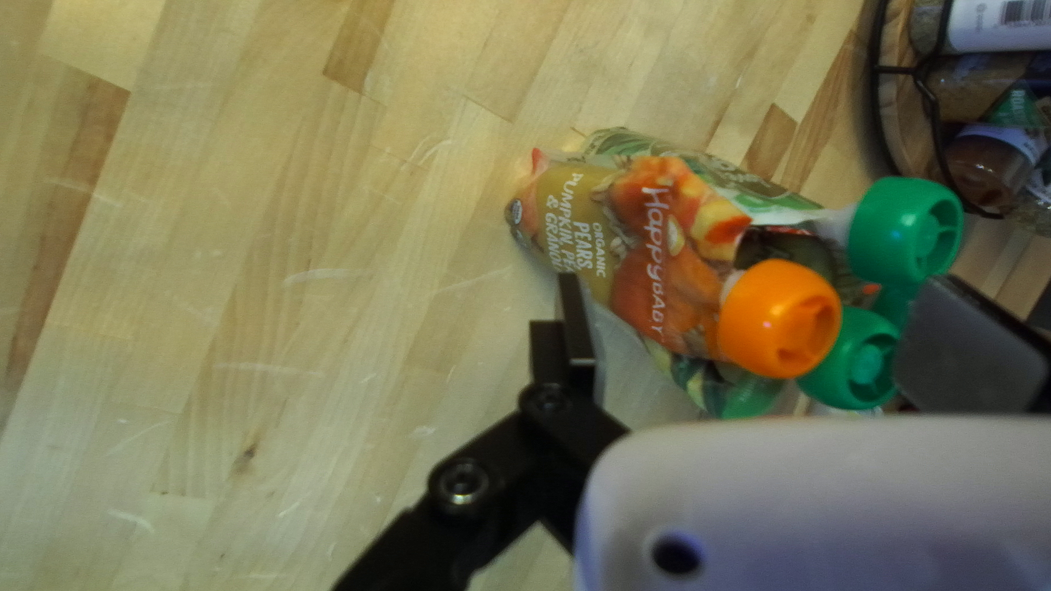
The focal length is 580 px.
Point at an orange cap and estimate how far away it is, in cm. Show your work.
Position in the image: (783, 308)
Endpoints: (727, 293), (832, 346)
Size in the image = √((832 − 727)² + (346 − 293)²) = 118 px
Actual size ≈ 3.3 cm
Depth = focal length × actual size / size in the image = 580 × 3.3 / 118 = 16.2 cm
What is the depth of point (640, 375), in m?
0.356
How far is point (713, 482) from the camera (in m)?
0.072
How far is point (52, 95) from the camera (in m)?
0.199
